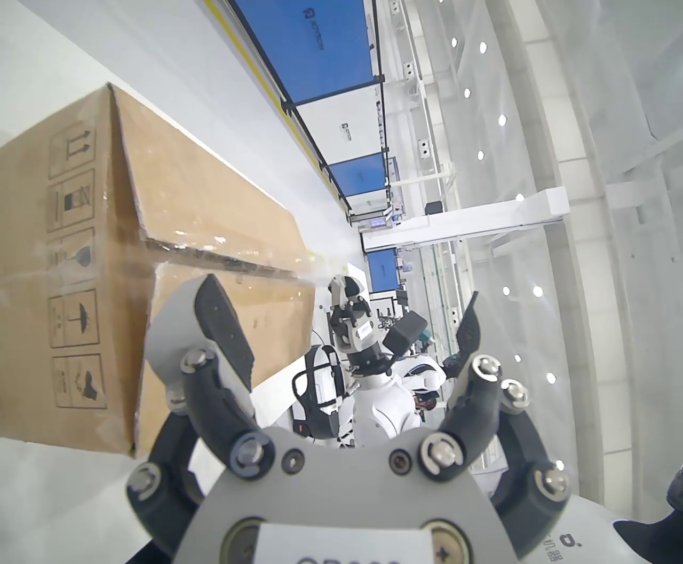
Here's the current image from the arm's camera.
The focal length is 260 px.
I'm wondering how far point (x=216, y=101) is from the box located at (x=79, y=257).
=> 2.01 m
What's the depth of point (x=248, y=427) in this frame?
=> 0.07 m
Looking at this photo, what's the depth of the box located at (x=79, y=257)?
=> 0.13 m
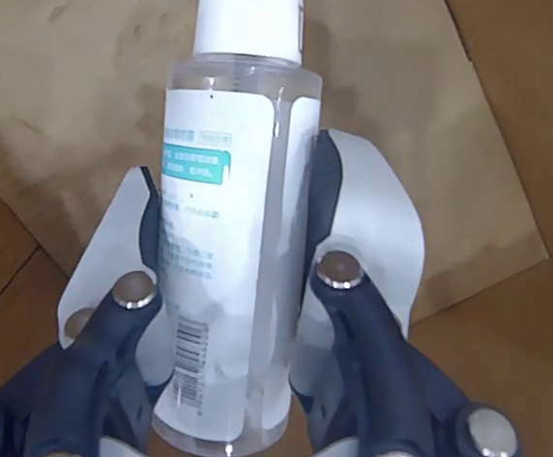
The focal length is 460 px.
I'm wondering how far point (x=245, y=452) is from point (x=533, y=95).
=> 0.15 m
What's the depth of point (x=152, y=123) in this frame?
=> 0.20 m
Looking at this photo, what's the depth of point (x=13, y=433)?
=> 0.07 m
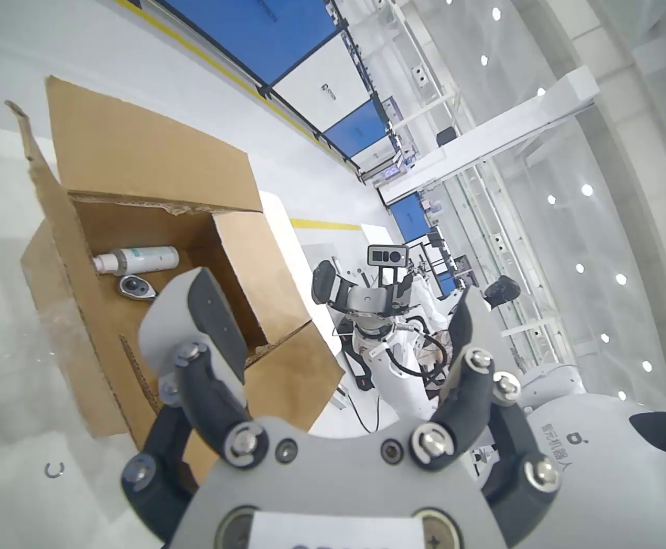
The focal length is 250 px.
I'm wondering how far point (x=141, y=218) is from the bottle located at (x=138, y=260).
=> 0.09 m
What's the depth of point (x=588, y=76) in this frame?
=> 3.13 m
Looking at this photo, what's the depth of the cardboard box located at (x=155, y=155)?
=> 0.31 m
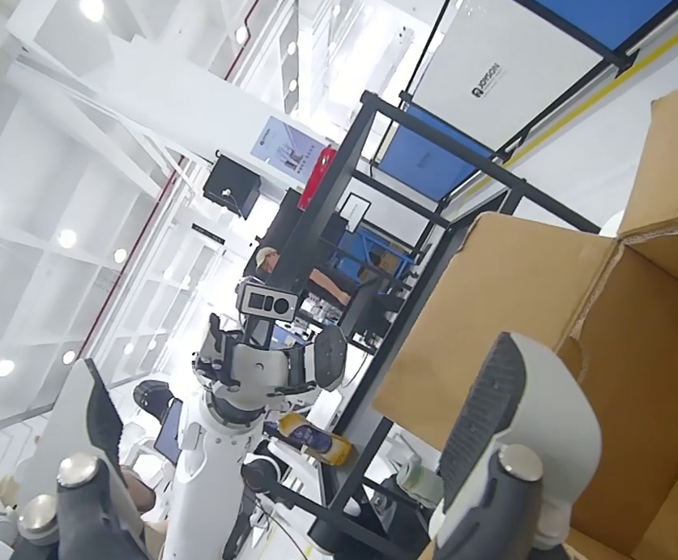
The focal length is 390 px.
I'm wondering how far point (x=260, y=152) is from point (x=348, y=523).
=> 3.62 m
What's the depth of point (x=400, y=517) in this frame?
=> 1.15 m
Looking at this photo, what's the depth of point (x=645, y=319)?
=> 0.33 m
